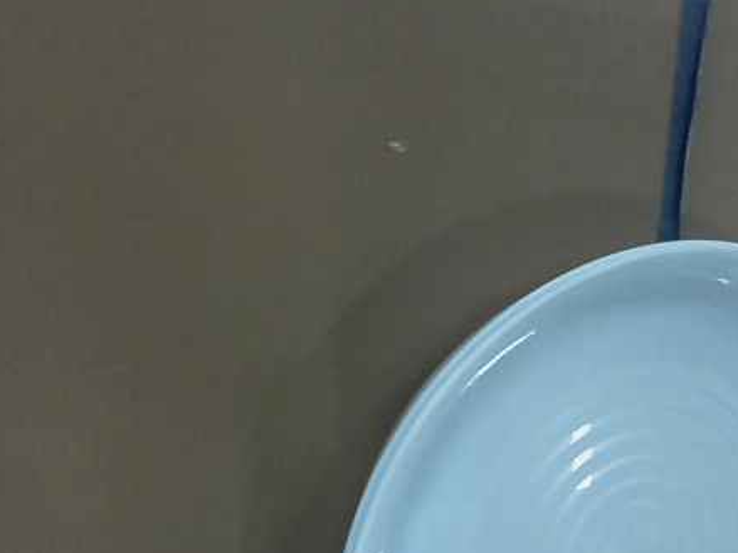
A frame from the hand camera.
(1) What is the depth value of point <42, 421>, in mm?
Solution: Looks like 180 mm.
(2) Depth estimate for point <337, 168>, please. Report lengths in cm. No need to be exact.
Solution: Its depth is about 19 cm.
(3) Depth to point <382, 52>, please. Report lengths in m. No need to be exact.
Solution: 0.19 m, roughly.
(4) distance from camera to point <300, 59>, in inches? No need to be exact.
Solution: Somewhere near 7 in.
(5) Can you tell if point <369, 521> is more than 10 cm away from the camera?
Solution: Yes.
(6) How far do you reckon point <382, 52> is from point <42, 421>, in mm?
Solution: Around 115 mm, point to point.
